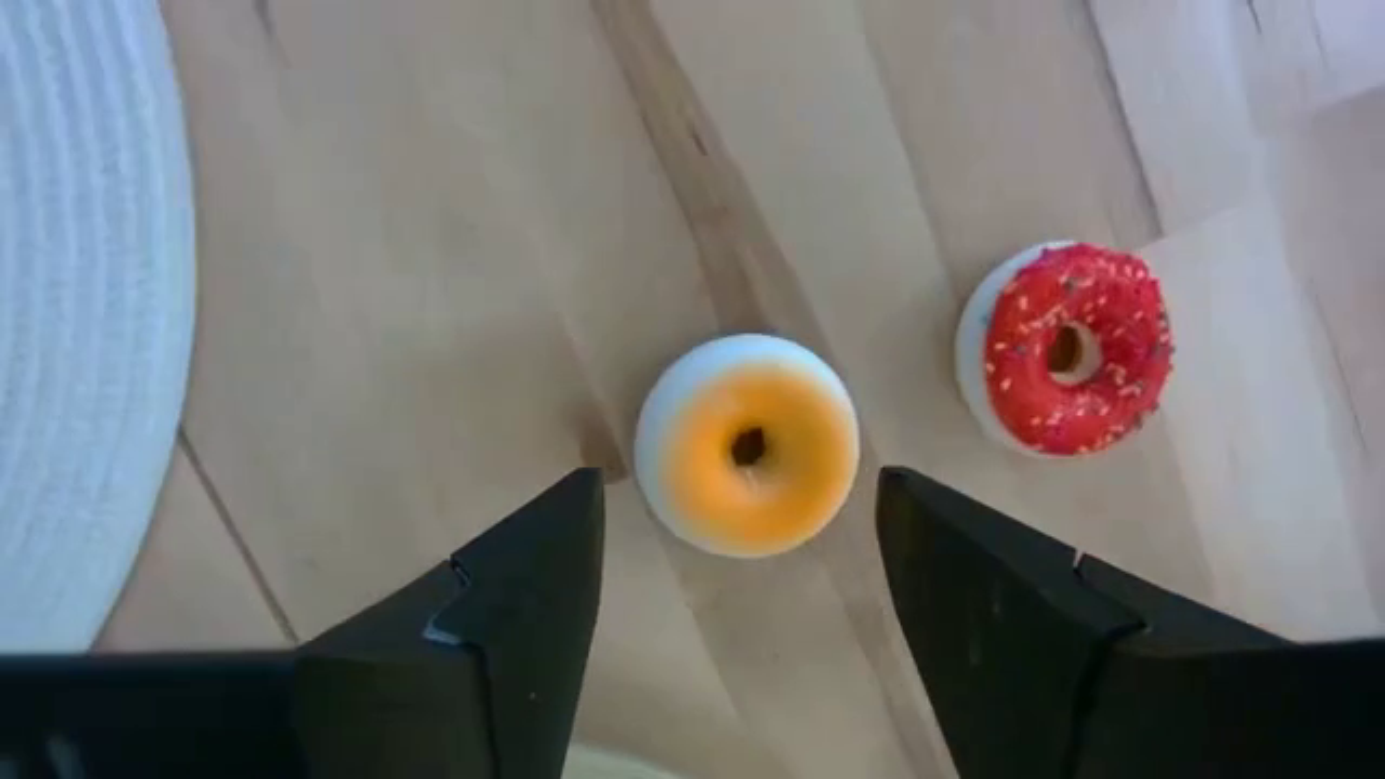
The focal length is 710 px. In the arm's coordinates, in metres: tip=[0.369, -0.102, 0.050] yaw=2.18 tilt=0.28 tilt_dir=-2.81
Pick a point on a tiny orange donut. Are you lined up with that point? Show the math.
Tiny orange donut: at (745, 442)
Going straight down, the gripper lands at: (722, 457)
Offset right in the picture ≈ 0.006 m
Offset up in the picture ≈ 0.003 m
Picture right, in the arm's axes = (cos(yaw), sin(yaw)) = (cos(2.18), sin(2.18)) = (-0.572, 0.820)
Picture up, in the arm's axes = (-sin(yaw), cos(yaw)) = (-0.820, -0.572)
Move = offset right · picture right + offset up · picture up = 0.006 · (-0.572, 0.820) + 0.003 · (-0.820, -0.572) = (-0.006, 0.003) m
Goal = tip + move = (0.369, -0.102) + (-0.006, 0.003) = (0.363, -0.099) m
Distance to move = √((-0.006)² + 0.003²) = 0.007 m
Lined up (within 0.02 m)? 0.007 < 0.02, so yes
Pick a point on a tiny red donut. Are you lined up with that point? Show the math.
Tiny red donut: at (1065, 349)
Going straight down, the gripper lands at: (722, 457)
Offset right in the picture ≈ 0.078 m
Offset up in the picture ≈ 0.023 m
Picture right, in the arm's axes = (cos(yaw), sin(yaw)) = (cos(2.18), sin(2.18)) = (-0.572, 0.820)
Picture up, in the arm's axes = (-sin(yaw), cos(yaw)) = (-0.820, -0.572)
Move = offset right · picture right + offset up · picture up = 0.078 · (-0.572, 0.820) + 0.023 · (-0.820, -0.572) = (-0.063, 0.051) m
Goal = tip + move = (0.369, -0.102) + (-0.063, 0.051) = (0.306, -0.051) m
Distance to move = √((-0.063)² + 0.051²) = 0.081 m
Lined up (within 0.02 m)? 0.081 ≥ 0.02, so no
